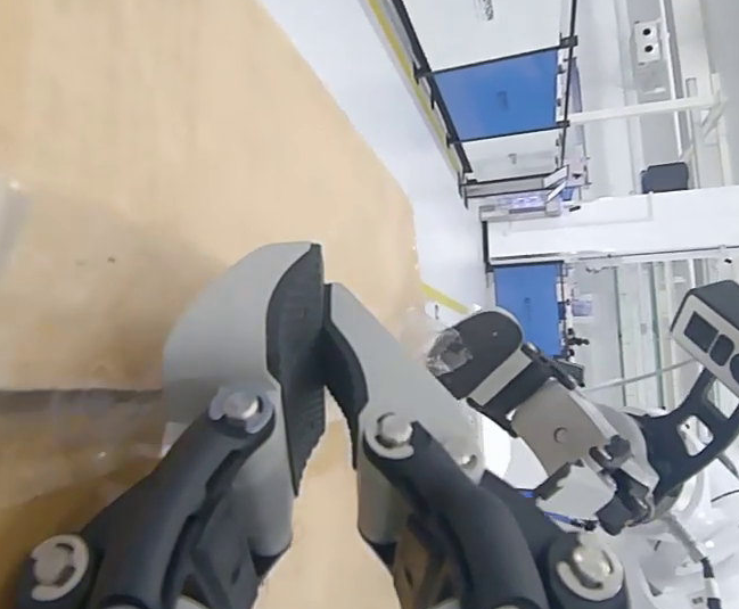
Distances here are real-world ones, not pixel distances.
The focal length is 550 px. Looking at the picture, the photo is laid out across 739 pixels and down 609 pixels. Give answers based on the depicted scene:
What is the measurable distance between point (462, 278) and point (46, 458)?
5233 millimetres

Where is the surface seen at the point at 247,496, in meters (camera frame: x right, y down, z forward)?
(-0.020, 0.031, 0.088)

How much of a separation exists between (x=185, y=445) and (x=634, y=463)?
276 millimetres

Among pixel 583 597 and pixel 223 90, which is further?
pixel 223 90

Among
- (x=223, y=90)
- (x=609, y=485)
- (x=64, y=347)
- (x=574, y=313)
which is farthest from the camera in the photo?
(x=574, y=313)

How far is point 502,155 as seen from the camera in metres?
5.009

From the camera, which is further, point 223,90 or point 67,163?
point 223,90

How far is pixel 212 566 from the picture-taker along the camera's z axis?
0.258 feet

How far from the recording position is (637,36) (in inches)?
214.71

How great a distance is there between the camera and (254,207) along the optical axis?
15.5cm

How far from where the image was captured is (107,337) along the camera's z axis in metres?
0.097

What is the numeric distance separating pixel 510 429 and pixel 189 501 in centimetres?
25.3

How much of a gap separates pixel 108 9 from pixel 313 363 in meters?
0.083

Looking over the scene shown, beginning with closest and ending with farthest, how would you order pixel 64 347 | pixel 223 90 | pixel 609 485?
pixel 64 347 < pixel 223 90 < pixel 609 485

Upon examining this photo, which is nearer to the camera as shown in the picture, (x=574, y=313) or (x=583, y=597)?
(x=583, y=597)

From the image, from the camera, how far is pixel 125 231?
4.03 inches

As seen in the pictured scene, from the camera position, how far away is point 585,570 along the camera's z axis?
0.073 m

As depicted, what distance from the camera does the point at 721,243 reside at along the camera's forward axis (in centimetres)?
497.1

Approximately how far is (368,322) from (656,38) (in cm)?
658.3

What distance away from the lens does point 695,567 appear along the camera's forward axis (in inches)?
13.28

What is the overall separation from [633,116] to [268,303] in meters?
6.402

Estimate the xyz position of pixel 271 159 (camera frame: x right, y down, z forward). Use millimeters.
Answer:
(-30, -45, 167)

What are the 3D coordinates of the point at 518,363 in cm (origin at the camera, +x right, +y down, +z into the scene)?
(8.3, 3.3, 31.5)
